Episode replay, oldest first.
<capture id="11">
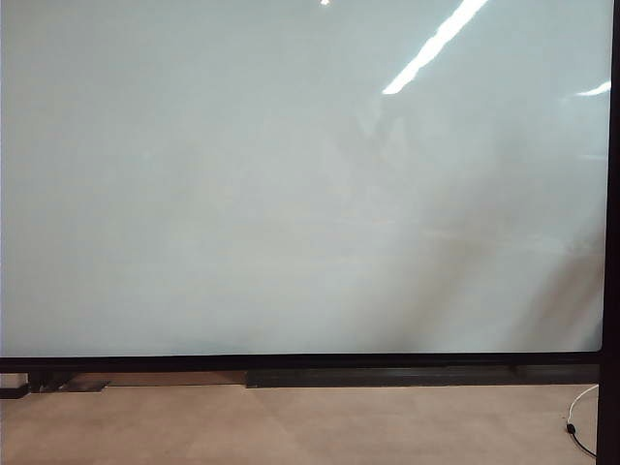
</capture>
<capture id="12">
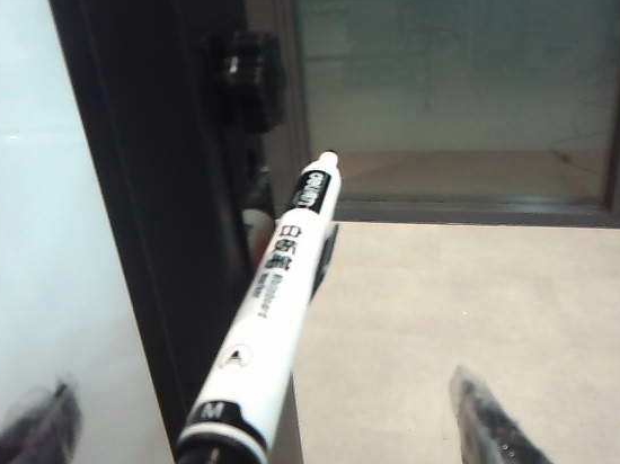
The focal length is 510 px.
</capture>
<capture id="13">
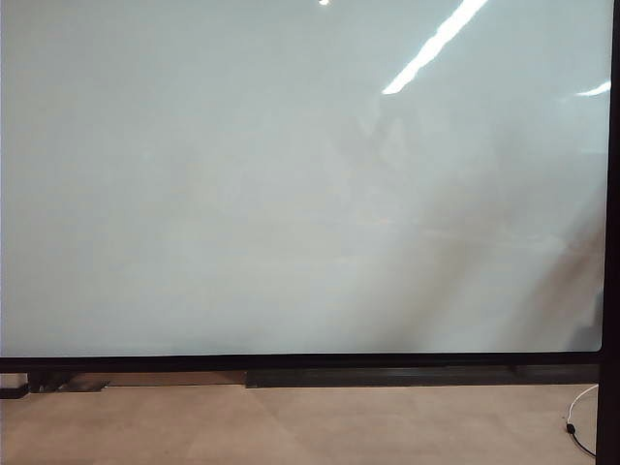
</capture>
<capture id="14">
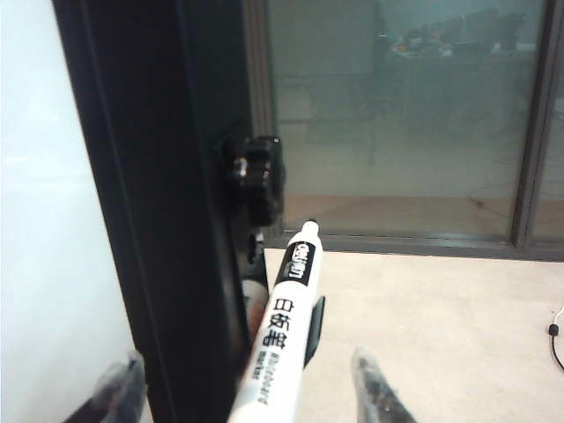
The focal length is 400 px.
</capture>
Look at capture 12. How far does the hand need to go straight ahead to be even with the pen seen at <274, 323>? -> 0.8 in
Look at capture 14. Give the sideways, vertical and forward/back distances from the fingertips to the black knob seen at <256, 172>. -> Right: 0.0 in, up: 1.5 in and forward: 1.1 in
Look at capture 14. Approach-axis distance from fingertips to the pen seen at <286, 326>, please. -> 0.9 in
